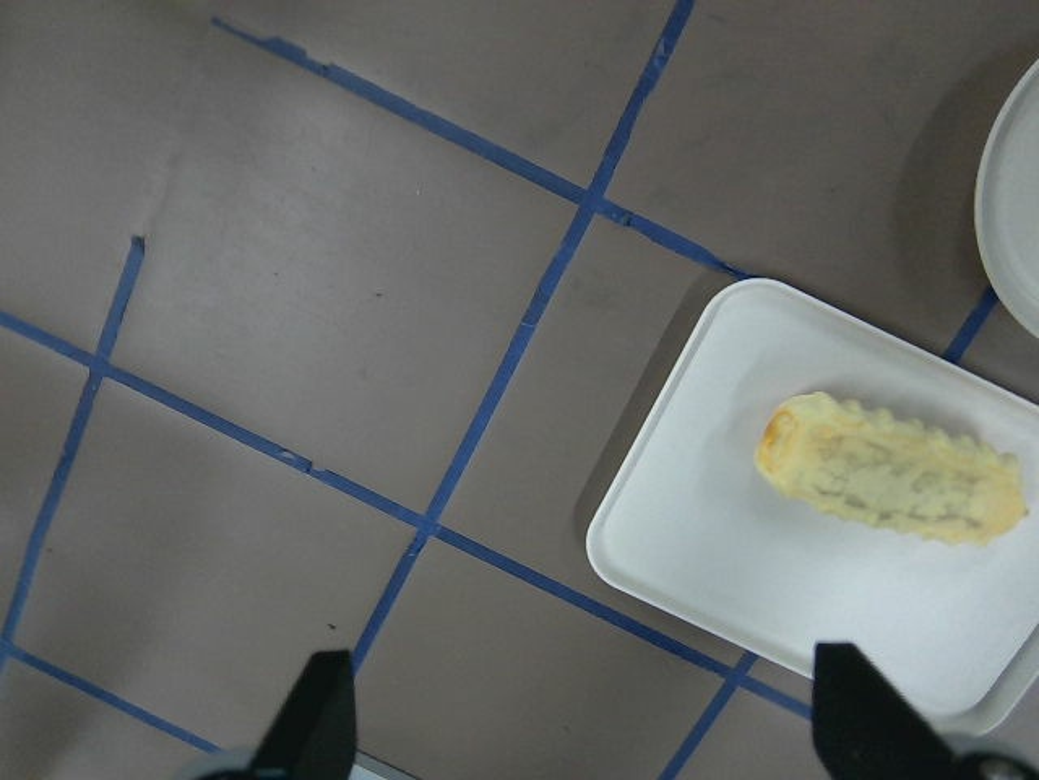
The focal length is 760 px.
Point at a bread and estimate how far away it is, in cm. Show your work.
Position in the image: (879, 470)
Edges: (876, 526), (912, 419)
Size in pixels = √((912 - 876)² + (526 - 419)²) = 113 px
Real size ≈ 6.5 cm
Depth = focal length × real size / size in pixels = 760 × 6.5 / 113 = 43.7 cm
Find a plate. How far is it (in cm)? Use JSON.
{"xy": [690, 532], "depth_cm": 49.1}
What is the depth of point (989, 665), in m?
0.495
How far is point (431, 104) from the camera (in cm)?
44.5
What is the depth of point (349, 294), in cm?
47.7
